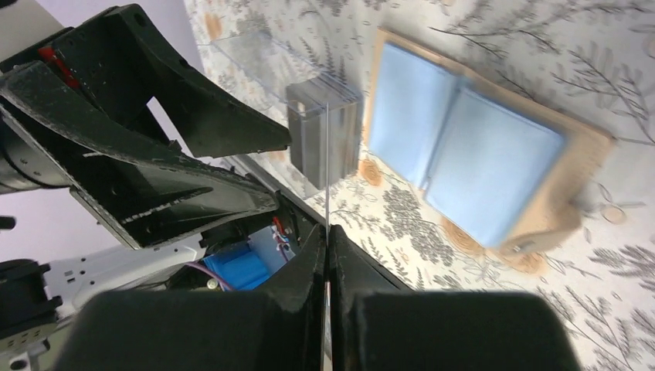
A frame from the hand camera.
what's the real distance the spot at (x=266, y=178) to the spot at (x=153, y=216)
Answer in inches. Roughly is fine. It's about 16 in.
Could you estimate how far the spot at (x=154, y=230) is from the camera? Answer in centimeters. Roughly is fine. 19 cm.
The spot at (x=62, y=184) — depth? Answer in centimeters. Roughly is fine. About 19 cm from the camera.
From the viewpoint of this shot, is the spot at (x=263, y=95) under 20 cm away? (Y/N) N
